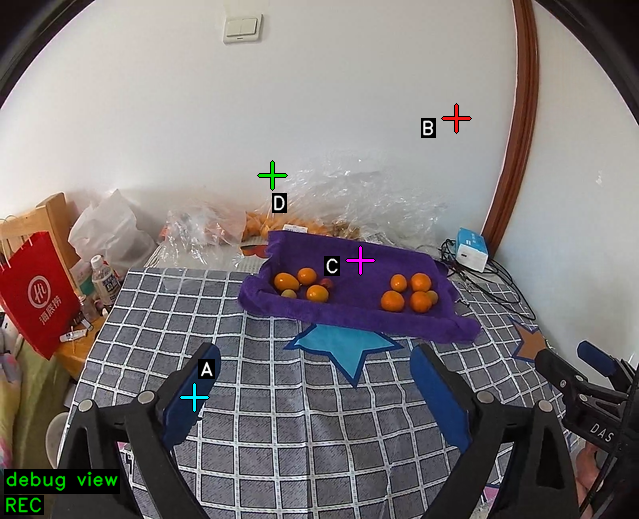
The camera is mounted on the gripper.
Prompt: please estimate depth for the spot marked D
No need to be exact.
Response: 0.56 m

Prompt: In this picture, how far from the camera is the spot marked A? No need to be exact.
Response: 0.08 m

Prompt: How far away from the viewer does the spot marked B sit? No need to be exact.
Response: 0.48 m

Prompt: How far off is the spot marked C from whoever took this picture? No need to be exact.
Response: 0.52 m

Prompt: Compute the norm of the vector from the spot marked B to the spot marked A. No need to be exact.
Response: 0.76 m

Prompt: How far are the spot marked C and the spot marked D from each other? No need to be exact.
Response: 0.30 m

